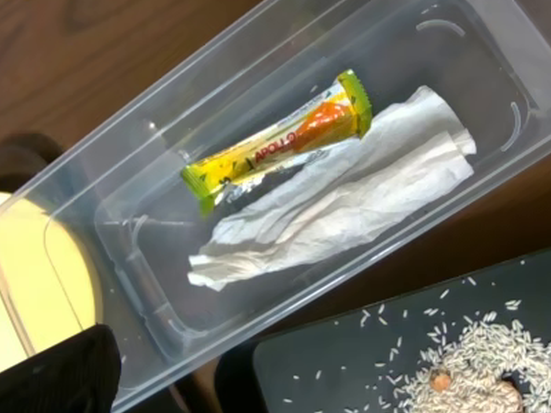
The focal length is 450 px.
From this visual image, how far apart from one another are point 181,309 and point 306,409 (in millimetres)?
117

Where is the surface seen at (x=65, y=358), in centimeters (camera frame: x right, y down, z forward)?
(-3.7, 2.7, 8.4)

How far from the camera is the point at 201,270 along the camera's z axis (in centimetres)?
31.2

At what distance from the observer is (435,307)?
0.926ft

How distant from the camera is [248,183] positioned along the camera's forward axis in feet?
0.998

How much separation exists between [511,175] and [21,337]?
0.300m

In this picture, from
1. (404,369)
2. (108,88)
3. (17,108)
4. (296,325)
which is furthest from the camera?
(17,108)

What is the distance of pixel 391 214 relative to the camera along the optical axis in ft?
0.889

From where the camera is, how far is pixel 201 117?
0.332 meters

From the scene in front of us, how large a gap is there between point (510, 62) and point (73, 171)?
0.882 ft

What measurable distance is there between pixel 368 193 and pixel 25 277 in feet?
0.674

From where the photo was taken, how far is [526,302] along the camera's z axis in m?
0.262

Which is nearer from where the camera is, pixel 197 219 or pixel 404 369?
pixel 404 369

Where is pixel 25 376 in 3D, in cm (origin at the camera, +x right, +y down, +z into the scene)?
(-3.9, 2.7, 7.6)

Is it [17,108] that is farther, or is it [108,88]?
[17,108]

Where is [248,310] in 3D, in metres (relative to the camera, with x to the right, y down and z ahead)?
(-0.018, 0.075, 0.327)

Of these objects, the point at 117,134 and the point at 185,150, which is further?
the point at 185,150

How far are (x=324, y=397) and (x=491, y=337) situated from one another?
12.0 cm

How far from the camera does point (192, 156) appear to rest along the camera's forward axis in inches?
13.15

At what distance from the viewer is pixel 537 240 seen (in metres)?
0.266

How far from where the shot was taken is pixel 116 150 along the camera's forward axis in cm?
29.2

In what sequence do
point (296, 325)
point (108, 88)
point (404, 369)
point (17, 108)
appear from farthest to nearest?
point (17, 108)
point (108, 88)
point (296, 325)
point (404, 369)

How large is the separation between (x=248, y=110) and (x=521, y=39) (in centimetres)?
18.2
